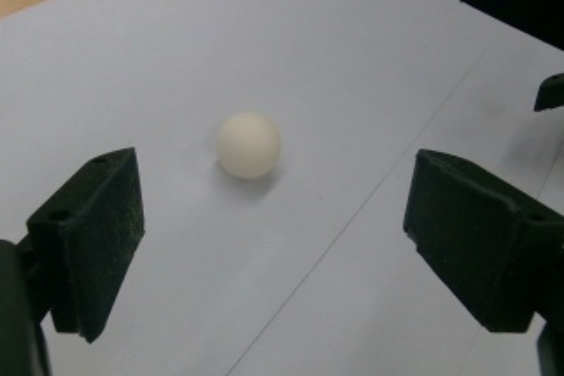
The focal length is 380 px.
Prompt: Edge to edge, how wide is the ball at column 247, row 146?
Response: Approximately 3.9 centimeters.

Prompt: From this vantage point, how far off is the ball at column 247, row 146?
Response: Approximately 21.6 centimeters.

